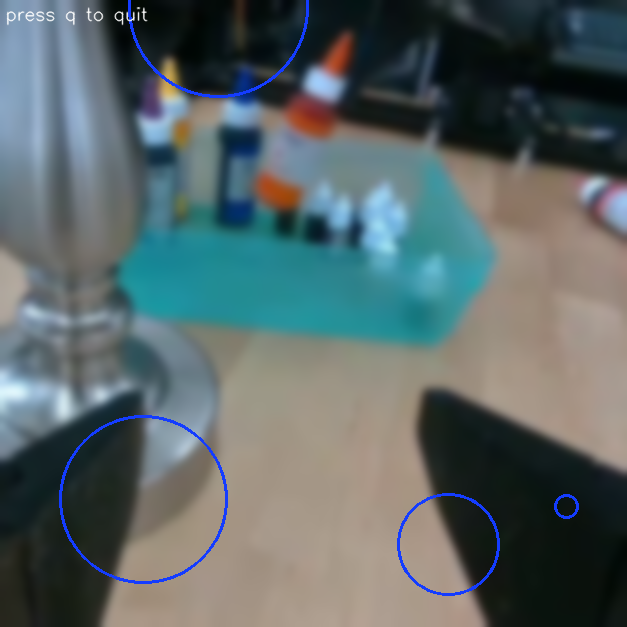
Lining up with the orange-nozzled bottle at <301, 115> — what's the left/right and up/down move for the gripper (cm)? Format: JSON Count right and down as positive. {"right_cm": 1.9, "down_cm": -5.5}
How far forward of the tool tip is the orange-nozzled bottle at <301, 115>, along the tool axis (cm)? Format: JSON {"value_cm": 17.8}
